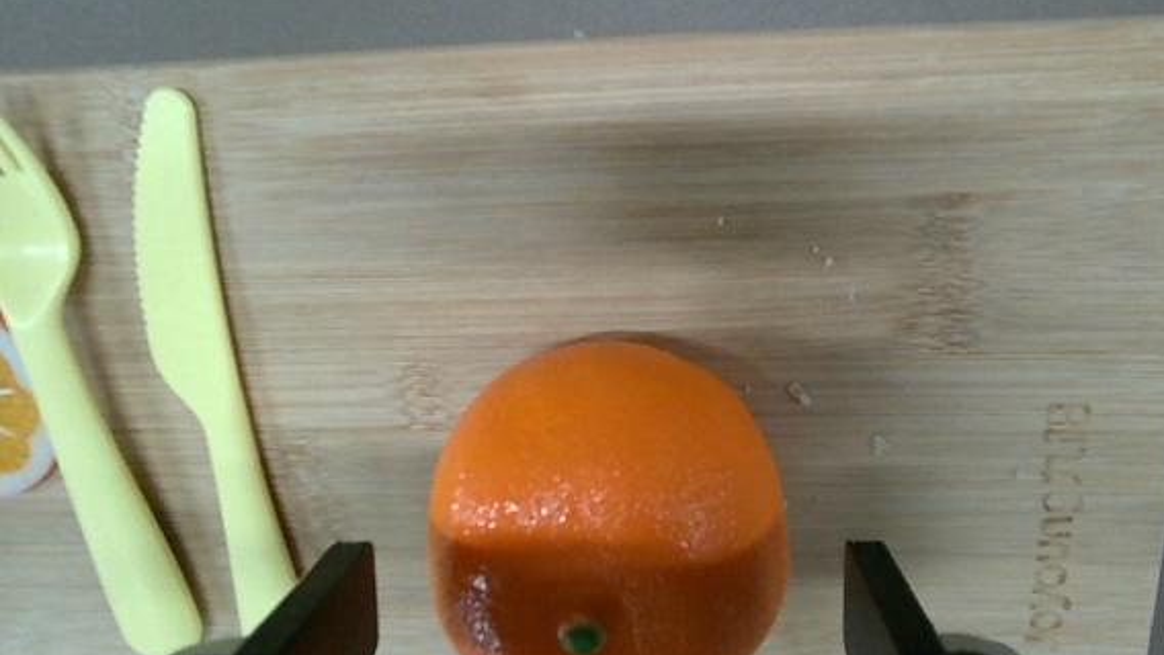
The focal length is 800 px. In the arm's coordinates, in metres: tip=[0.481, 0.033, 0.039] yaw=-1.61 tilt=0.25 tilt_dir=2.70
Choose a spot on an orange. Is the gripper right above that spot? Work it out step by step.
Orange: pixel (607, 531)
Where the gripper would land: (612, 558)
Gap right in the picture ≈ 0.002 m
Gap up in the picture ≈ 0.020 m
Picture right, in the arm's axes = (cos(yaw), sin(yaw)) = (cos(-1.61), sin(-1.61)) = (-0.039, -0.999)
Picture up, in the arm's axes = (-sin(yaw), cos(yaw)) = (0.999, -0.039)
Move = gap right × picture right + gap up × picture up = 0.002 × (-0.039, -0.999) + 0.020 × (0.999, -0.039) = (0.020, -0.003) m
New position = tip + move = (0.481, 0.033) + (0.020, -0.003) = (0.501, 0.030) m
Distance to move = √(0.020² + (-0.003)²) = 0.02022 m
Lined up (within 0.02 m)? 0.02022 ≥ 0.02, so no
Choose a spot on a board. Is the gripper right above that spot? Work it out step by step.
Board: pixel (927, 238)
Where the gripper would land: (612, 558)
Gap right in the picture ≈ 0.066 m
Gap up in the picture ≈ 0.060 m
Picture right, in the arm's axes = (cos(yaw), sin(yaw)) = (cos(-1.61), sin(-1.61)) = (-0.039, -0.999)
Picture up, in the arm's axes = (-sin(yaw), cos(yaw)) = (0.999, -0.039)
Move = gap right × picture right + gap up × picture up = 0.066 × (-0.039, -0.999) + 0.060 × (0.999, -0.039) = (0.057, -0.068) m
New position = tip + move = (0.481, 0.033) + (0.057, -0.068) = (0.538, -0.035) m
Distance to move = √(0.057² + (-0.068)²) = 0.089 m
Lined up (within 0.02 m)? 0.089 ≥ 0.02, so no
